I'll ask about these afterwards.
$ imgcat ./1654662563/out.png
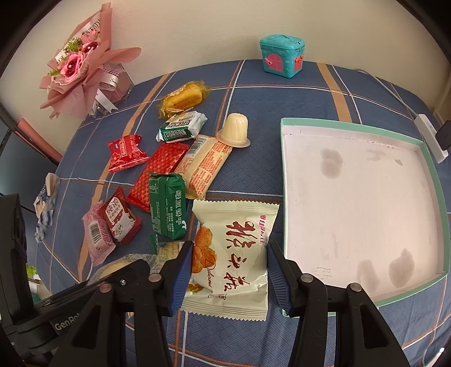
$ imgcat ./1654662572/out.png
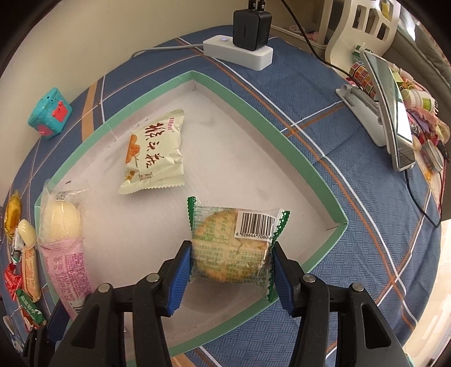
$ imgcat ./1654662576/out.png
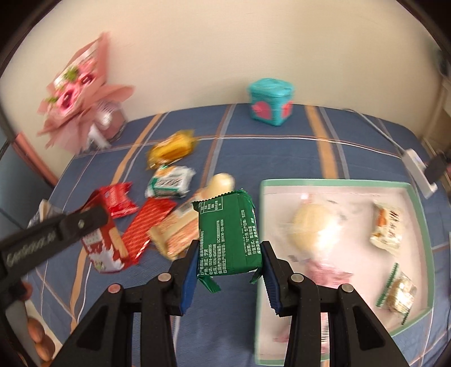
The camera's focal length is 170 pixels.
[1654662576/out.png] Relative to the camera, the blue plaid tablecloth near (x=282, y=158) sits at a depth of 28 cm.
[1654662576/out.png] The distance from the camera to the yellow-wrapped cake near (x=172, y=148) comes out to 30 cm.
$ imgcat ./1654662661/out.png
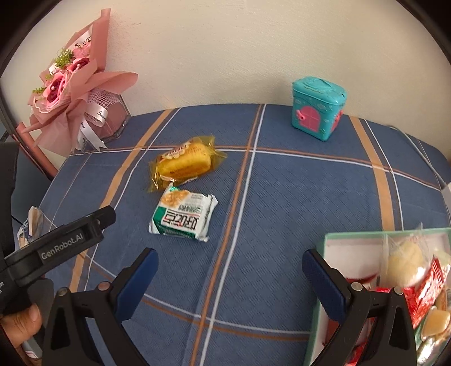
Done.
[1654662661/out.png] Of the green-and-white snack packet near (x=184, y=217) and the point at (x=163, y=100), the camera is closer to the green-and-white snack packet near (x=184, y=217).
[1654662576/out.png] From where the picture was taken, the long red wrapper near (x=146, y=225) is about 25 cm away.
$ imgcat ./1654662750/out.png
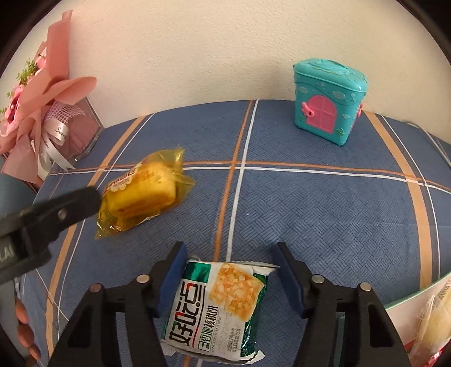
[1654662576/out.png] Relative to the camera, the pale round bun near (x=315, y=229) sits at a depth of 17 cm.
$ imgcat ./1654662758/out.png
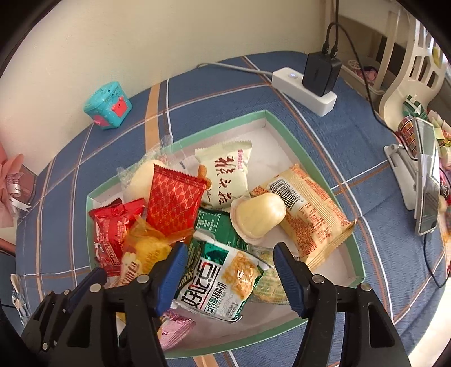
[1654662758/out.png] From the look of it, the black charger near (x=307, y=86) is 21 cm from the camera.
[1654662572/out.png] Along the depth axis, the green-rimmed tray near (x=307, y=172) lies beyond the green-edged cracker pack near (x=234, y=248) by 2 cm.
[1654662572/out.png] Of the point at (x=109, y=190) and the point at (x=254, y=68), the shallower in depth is the point at (x=109, y=190).
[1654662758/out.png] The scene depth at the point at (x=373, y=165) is 18 cm.
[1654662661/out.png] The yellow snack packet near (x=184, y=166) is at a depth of 21 cm.
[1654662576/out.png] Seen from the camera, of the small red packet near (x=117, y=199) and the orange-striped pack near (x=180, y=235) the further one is the small red packet.
